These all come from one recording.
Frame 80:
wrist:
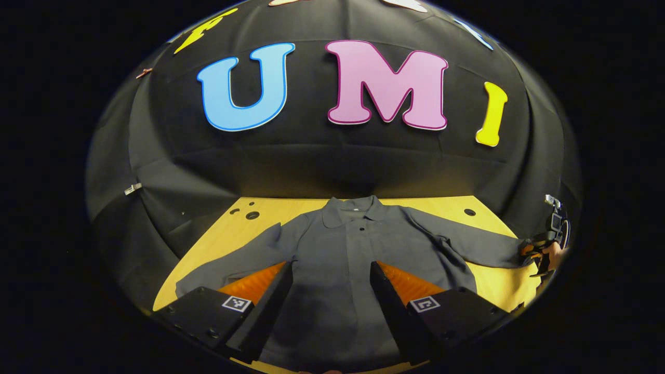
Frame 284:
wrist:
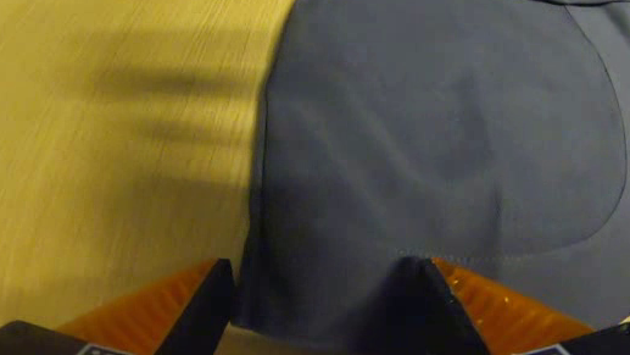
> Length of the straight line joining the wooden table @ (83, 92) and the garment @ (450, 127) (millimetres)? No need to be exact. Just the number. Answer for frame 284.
206
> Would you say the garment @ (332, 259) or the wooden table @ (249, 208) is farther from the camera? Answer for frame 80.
wooden table
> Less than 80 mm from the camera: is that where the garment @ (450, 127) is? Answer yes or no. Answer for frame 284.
no
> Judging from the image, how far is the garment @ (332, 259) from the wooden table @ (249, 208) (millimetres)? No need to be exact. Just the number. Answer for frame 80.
441
